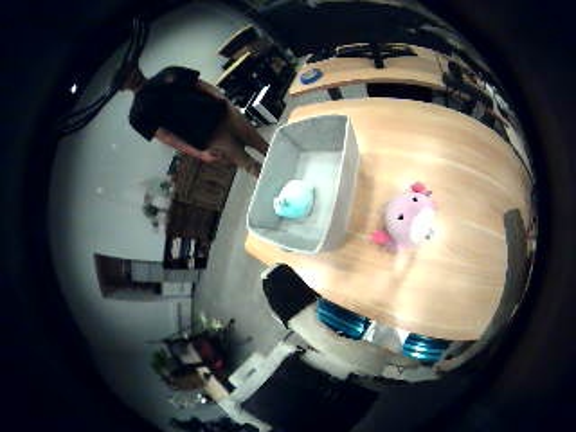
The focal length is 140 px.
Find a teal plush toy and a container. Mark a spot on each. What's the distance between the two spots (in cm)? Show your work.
Teal plush toy: at (294, 198), depth ≈ 37.9 cm
Container: at (328, 135), depth ≈ 36.5 cm
Offset in the image plane ≈ 21.8 cm
Depth offset = 37.9 - 36.5 = 1.4 cm
Distance = sqrt(offset in the image plane^2 + depth offset^2) = sqrt(21.8^2 + 1.4^2) = 21.8 cm
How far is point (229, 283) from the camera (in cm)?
177.9
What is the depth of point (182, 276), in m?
2.043
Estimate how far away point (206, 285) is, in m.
2.165
